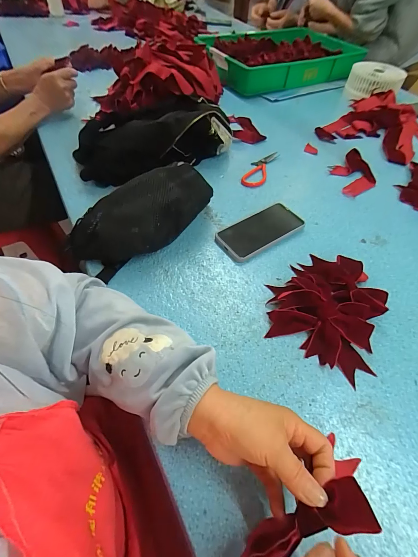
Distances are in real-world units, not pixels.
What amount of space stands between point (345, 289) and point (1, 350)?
434 millimetres

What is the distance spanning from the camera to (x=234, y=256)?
1.534 feet

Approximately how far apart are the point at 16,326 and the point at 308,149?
720 mm

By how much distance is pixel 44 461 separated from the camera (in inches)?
8.33

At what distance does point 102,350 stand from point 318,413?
262 mm

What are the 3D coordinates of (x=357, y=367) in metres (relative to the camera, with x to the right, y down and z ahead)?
(0.198, 0.119, 0.364)

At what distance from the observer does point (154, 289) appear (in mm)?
428

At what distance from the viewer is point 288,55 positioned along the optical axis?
99.0 centimetres

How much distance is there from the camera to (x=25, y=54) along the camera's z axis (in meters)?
1.25

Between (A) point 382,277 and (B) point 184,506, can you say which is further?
(A) point 382,277

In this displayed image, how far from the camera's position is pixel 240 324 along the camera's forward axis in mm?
396

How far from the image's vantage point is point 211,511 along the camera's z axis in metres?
0.27

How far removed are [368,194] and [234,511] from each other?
2.027 feet

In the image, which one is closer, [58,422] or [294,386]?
[58,422]

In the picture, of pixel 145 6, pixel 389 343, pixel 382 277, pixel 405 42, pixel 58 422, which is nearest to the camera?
pixel 58 422

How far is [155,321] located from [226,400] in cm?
11.9

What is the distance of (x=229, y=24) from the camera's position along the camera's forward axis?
4.693 ft

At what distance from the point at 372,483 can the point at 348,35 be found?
1356 millimetres

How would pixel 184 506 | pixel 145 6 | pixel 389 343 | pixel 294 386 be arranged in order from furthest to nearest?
pixel 145 6 → pixel 389 343 → pixel 294 386 → pixel 184 506

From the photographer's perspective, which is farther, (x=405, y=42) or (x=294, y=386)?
(x=405, y=42)

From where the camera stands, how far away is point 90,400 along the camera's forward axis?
1.347 ft

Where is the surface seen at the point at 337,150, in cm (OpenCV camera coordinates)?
(33.0, -32.8, 70.4)

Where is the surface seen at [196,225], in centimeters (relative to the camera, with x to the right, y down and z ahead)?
(-2.4, -10.2, 52.3)
